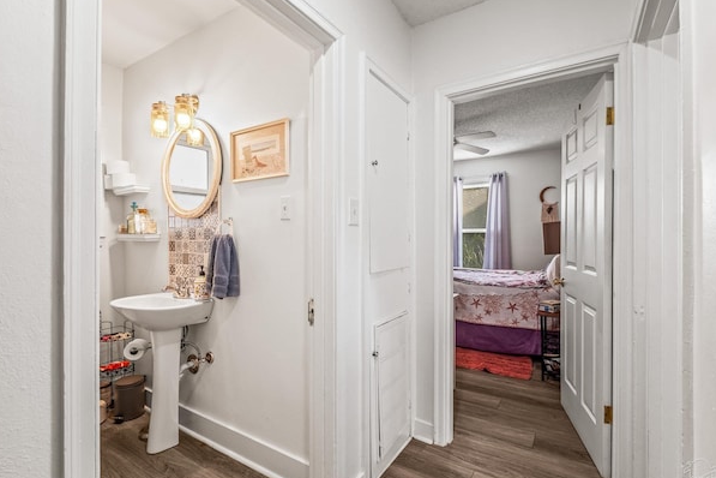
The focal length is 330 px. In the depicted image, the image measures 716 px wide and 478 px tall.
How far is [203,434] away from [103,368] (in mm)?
981

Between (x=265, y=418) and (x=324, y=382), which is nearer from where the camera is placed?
(x=324, y=382)

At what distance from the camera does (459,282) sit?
3.81m

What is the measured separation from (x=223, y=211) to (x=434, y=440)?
1.89 meters

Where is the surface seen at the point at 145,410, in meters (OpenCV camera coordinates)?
(-1.52, 1.23, 2.43)

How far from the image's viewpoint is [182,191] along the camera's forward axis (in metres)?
2.29

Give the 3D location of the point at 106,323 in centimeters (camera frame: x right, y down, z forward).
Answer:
(-199, 67, 269)

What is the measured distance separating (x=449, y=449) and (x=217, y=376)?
1464mm

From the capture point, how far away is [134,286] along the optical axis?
8.75 ft

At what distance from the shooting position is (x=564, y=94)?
10.9ft

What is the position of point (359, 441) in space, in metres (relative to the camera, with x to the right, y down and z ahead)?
(0.01, 0.96, 1.58)

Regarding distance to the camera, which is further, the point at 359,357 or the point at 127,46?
the point at 127,46

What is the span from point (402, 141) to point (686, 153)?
4.80ft

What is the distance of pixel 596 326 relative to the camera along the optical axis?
1.78 m

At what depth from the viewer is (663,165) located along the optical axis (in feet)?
4.67

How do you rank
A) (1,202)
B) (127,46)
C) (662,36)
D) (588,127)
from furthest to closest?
(127,46) > (588,127) > (662,36) > (1,202)

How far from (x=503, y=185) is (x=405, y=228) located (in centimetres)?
446

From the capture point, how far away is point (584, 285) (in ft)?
6.43

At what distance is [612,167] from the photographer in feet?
5.49

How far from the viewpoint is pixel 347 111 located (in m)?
1.53

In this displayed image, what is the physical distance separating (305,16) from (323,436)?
1.72 m

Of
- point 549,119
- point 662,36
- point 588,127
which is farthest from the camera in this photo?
point 549,119

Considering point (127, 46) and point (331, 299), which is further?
point (127, 46)
